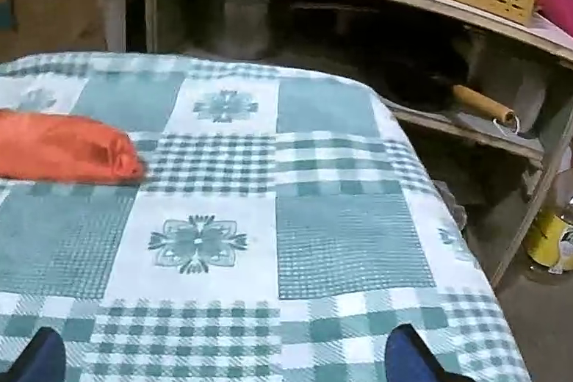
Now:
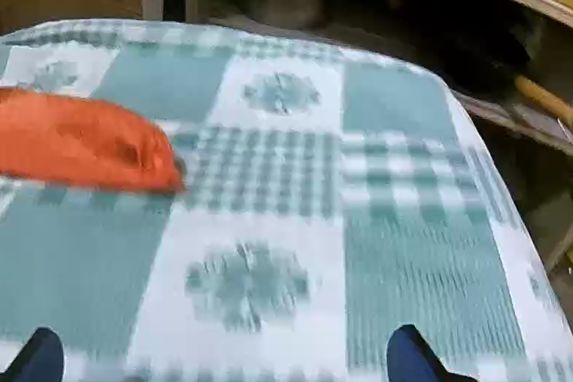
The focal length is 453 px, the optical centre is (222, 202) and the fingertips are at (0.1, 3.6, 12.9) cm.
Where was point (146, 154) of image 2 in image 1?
[115, 154]
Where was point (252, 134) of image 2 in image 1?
[201, 138]
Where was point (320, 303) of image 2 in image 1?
[256, 253]
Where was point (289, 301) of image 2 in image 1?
[231, 254]
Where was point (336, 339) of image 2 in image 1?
[270, 277]
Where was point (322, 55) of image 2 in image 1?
[261, 74]
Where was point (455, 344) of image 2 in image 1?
[369, 279]
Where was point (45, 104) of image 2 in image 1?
[31, 121]
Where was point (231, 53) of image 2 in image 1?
[183, 76]
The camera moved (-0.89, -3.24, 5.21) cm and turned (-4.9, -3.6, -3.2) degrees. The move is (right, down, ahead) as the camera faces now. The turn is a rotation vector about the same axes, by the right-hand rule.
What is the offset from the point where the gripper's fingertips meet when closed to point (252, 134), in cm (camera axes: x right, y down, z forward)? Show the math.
Match in image 1: (201, 138)
Lens distortion: small
Corrected for the turn = (201, 138) rotated by (4.9, 3.6, 3.2) degrees = (234, 98)
Parallax in y = 98 - 134 = -36 px
Pixels from centre = 98 - 202 = -104 px
Depth = (focal length * move down - pixels from centre * move ahead) / parallax = (453 * (-3.24) - (-104) * 5.21) / (-36) = (-1467.72 - (-541.84)) / (-36) = -925.88 / (-36) = 25.7 cm
Right of the camera = (x - centre x) * depth / focal length = (252 - 222) * 25.7 / 453 = 1.7 cm
Down from the camera = (y - centre y) * depth / focal length = (134 - 202) * 25.7 / 453 = -3.9 cm
Offset = (right, down, depth) - fingertips = (1.7, -3.9, 25.7) - (0.1, 3.6, 12.9) = (1.6, -7.5, 12.8) cm
Would the fingertips close on that exact spot? no
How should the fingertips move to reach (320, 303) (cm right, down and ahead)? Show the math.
Match in image 1: (256, 253)
Lens distortion: small
Corrected for the turn = (256, 253) rotated by (4.9, 3.6, 3.2) degrees = (283, 217)
Parallax in y = 217 - 303 = -86 px
Pixels from centre = 217 - 202 = 15 px
Depth = (focal length * move down - pixels from centre * move ahead) / parallax = (453 * (-3.24) - 15 * 5.21) / (-86) = (-1467.72 - 78.15) / (-86) = -1545.87 / (-86) = 18.0 cm
Right of the camera = (x - centre x) * depth / focal length = (320 - 222) * 18.0 / 453 = 3.9 cm
Down from the camera = (y - centre y) * depth / focal length = (303 - 202) * 18.0 / 453 = 4.0 cm
Offset = (right, down, depth) - fingertips = (3.9, 4.0, 18.0) - (0.1, 3.6, 12.9) = (3.8, 0.4, 5.1) cm
Would the fingertips close on that exact spot? no
